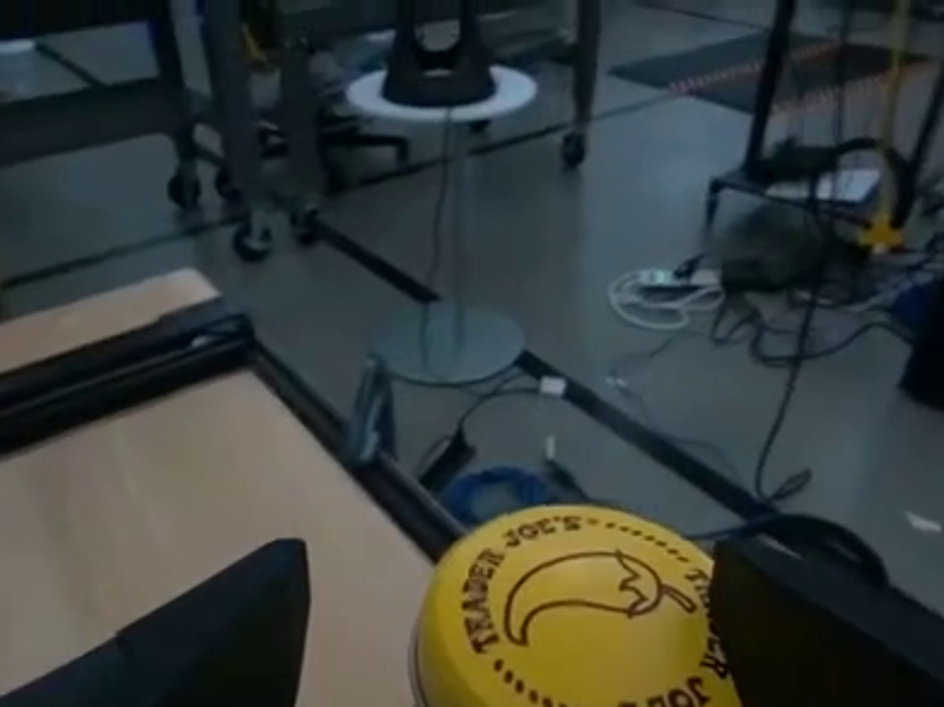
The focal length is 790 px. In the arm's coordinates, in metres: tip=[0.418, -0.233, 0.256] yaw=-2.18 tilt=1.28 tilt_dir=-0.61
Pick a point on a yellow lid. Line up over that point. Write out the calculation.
Yellow lid: pixel (575, 633)
Spot straight below the gripper: (511, 613)
Offset right in the picture: about 0.008 m
Offset up in the picture: about -0.003 m
Picture right, in the arm's axes = (cos(yaw), sin(yaw)) = (cos(-2.18), sin(-2.18)) = (-0.572, -0.820)
Picture up, in the arm's axes = (-sin(yaw), cos(yaw)) = (0.820, -0.572)
Move = offset right * picture right + offset up * picture up = 0.008 * (-0.572, -0.820) + (-0.003) * (0.820, -0.572) = (-0.007, -0.005) m
Target = tip + move = (0.418, -0.233) + (-0.007, -0.005) = (0.411, -0.238) m
Length of the move = sqrt((-0.007)^2 + (-0.005)^2) = 0.009 m
Lined up before the move (within 0.02 m)? 0.009 < 0.02, so yes
